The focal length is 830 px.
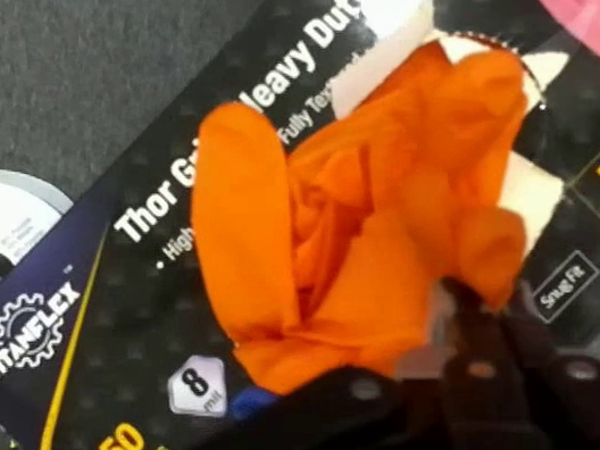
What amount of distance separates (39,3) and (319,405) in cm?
28.3

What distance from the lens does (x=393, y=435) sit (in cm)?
11.7

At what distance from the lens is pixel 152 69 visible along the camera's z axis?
356 millimetres

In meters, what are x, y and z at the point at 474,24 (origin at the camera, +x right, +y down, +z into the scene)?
(0.045, -0.052, 0.214)

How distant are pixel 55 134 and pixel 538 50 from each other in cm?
22.6

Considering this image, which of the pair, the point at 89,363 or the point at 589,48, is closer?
the point at 589,48

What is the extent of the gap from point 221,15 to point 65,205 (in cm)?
10.6

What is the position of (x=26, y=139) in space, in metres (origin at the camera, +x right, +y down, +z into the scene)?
(-0.118, -0.037, 0.368)

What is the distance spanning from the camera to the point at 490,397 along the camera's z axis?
118mm

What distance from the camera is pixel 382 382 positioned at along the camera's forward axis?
12.1 centimetres

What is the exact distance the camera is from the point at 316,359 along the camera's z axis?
0.185 metres

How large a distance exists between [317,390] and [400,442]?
0.014 meters

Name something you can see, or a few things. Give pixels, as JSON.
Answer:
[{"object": "crumpled orange glove", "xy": [373, 219]}]

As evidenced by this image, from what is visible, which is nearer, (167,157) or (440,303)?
(440,303)

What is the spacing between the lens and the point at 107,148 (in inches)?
14.46

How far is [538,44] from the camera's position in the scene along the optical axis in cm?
21.4

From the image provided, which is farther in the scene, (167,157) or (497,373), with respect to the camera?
(167,157)

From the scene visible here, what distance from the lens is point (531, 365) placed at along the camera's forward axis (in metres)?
0.130
